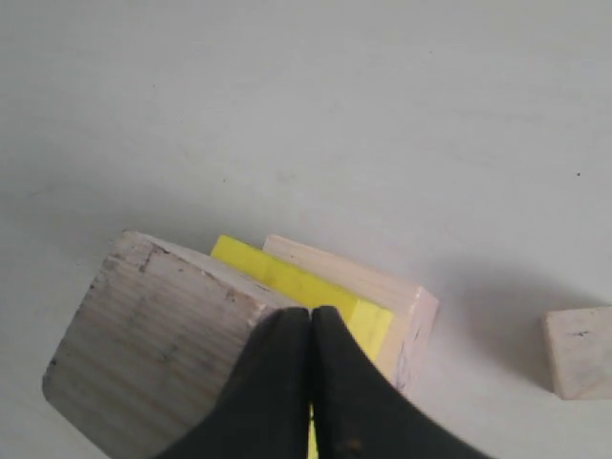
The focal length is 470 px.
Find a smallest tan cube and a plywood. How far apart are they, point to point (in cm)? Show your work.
Smallest tan cube: pixel (579, 334), depth ≈ 21.4 cm
Plywood: pixel (166, 316), depth ≈ 11.8 cm
Offset across the image ≈ 16.0 cm
Depth offset = 21.4 − 11.8 = 9.6 cm
Straight-line distance = √(offset across the image² + depth offset²) = √(16.0² + 9.6²) = 18.7 cm
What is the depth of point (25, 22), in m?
0.52
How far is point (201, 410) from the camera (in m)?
0.11
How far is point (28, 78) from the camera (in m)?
0.49
